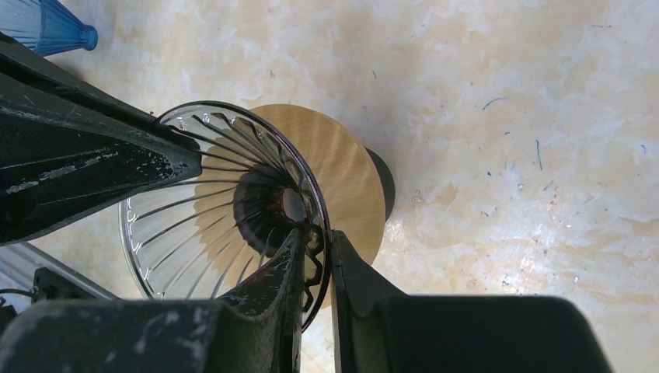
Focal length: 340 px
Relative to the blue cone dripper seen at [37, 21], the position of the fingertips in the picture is lower.
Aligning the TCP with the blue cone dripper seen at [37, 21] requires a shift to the left.
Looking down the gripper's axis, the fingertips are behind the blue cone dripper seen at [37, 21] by 28.2 cm.
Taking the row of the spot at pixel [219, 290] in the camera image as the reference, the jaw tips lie above it.
